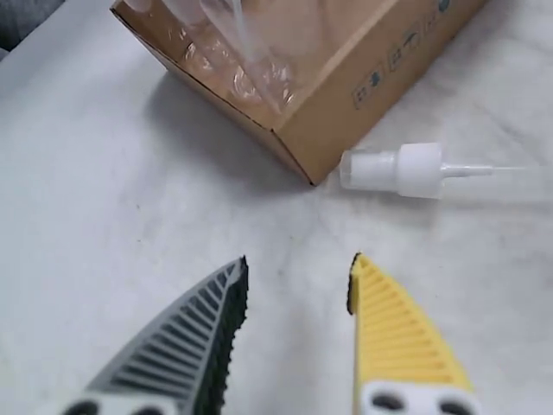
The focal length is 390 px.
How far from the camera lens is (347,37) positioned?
0.217m

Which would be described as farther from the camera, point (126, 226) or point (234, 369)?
point (126, 226)

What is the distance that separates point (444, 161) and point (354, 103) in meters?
0.048

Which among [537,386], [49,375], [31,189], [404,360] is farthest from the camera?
[31,189]

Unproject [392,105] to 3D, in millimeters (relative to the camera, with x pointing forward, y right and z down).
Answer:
(189, 56, -50)

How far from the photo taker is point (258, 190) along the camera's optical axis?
0.680 feet

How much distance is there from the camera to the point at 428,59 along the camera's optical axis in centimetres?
18.7

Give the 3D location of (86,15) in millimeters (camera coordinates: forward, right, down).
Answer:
(364, -178, -180)

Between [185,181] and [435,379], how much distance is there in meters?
0.181

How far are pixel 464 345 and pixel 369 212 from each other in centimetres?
6.5

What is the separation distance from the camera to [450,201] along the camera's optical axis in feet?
0.543

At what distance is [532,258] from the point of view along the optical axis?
5.73 inches

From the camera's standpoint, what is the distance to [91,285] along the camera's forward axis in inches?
8.96

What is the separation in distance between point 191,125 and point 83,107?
0.379 ft

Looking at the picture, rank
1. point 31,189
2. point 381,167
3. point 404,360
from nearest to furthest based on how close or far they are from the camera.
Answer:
point 404,360, point 381,167, point 31,189

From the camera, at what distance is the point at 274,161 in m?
0.211

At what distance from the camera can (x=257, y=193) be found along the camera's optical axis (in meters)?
0.207

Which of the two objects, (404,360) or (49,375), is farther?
(49,375)

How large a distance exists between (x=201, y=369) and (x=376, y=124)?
144 mm

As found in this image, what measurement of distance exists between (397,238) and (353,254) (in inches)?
0.78

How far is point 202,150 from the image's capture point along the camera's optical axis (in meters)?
0.236

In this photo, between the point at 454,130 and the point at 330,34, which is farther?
the point at 330,34

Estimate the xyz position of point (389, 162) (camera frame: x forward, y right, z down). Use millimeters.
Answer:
(165, 47, -20)
